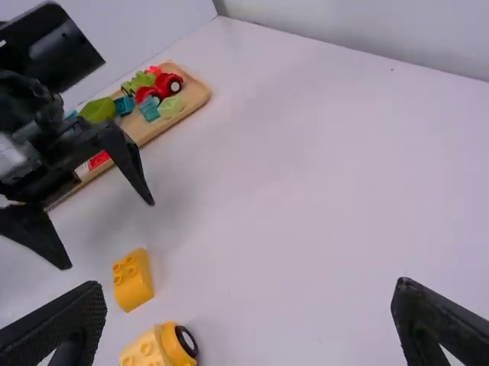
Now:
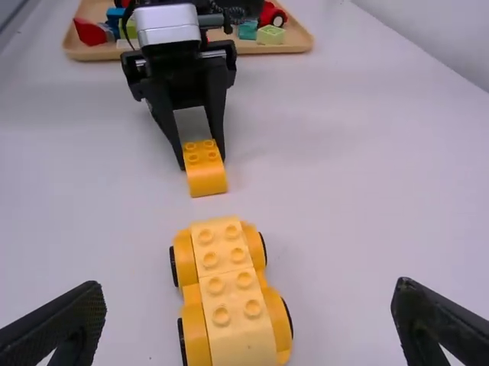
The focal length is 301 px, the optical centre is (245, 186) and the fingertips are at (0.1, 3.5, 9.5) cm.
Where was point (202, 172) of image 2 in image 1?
[126, 290]
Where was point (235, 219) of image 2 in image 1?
[149, 335]
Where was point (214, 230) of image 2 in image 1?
[132, 355]
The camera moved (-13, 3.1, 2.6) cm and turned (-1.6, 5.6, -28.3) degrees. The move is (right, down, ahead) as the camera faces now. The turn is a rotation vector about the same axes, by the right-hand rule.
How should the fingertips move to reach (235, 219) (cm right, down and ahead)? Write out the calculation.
Match in image 1: (149, 335)
Lens distortion: small
With the camera's turn undone = (149, 335) rotated by (1.6, -5.6, 28.3) degrees = (57, 259)
Disparity in x = 57 − 235 = -178 px
Pixels from centre = 57 − 245 = -188 px
Depth = (focal length × move right − pixels from centre × move ahead) ÷ disparity = (301 × (-13) − (-188) × 2.6) ÷ (-178) = (-3913 − (-488.8)) ÷ (-178) = -3424.2 ÷ (-178) = 19.2 cm
Right of the camera = (x − centre x) × depth ÷ focal length = (235 − 245) × 19.2 ÷ 301 = -0.6 cm
Down from the camera = (y − centre y) × depth ÷ focal length = (219 − 186) × 19.2 ÷ 301 = 2.1 cm
From the fingertips = (right, down, depth) − fingertips = (-0.6, 2.1, 19.2) − (0.1, 3.5, 9.5) = (-0.7, -1.4, 9.7) cm
Between the fingers? no
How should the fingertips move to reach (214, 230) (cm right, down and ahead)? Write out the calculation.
Match in image 1: (132, 355)
Lens distortion: small
With the camera's turn undone = (132, 355) rotated by (1.6, -5.6, 28.3) degrees = (31, 270)
Disparity in x = 31 − 214 = -183 px
Pixels from centre = 31 − 245 = -214 px
Depth = (focal length × move right − pixels from centre × move ahead) ÷ disparity = (301 × (-13) − (-214) × 2.6) ÷ (-183) = (-3913 − (-556.4)) ÷ (-183) = -3356.6 ÷ (-183) = 18.3 cm
Right of the camera = (x − centre x) × depth ÷ focal length = (214 − 245) × 18.3 ÷ 301 = -1.9 cm
Down from the camera = (y − centre y) × depth ÷ focal length = (230 − 186) × 18.3 ÷ 301 = 2.7 cm
From the fingertips = (right, down, depth) − fingertips = (-1.9, 2.7, 18.3) − (0.1, 3.5, 9.5) = (-2.0, -0.8, 8.8) cm
Between the fingers? no
